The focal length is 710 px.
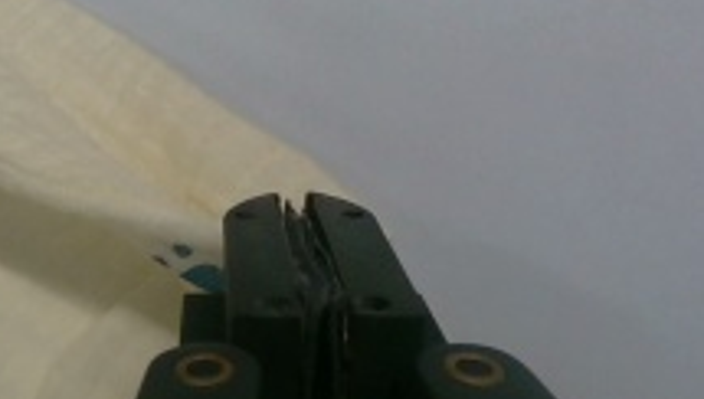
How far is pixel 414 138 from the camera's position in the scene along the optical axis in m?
0.160

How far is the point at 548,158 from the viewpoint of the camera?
0.159m

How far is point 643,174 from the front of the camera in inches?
6.22

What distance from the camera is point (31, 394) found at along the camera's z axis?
0.389ft

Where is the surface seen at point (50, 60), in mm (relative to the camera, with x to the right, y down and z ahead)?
(-73, -34, 163)

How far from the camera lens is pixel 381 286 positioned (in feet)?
0.277

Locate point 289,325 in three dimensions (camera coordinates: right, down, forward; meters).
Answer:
(-0.007, 0.014, 0.078)

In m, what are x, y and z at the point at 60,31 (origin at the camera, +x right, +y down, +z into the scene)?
(-0.072, -0.042, 0.166)

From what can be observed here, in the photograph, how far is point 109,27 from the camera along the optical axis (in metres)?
0.168

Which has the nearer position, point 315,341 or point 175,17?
point 315,341

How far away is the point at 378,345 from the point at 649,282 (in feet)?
0.282

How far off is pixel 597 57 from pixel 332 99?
0.061 meters

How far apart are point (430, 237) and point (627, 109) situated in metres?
0.054

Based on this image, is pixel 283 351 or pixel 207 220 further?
pixel 207 220

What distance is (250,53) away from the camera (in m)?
0.170

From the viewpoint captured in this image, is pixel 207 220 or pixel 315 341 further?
pixel 207 220

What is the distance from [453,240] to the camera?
0.148 metres

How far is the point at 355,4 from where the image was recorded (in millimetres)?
179

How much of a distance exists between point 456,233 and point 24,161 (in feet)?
0.300

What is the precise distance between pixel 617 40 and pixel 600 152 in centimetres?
3.2
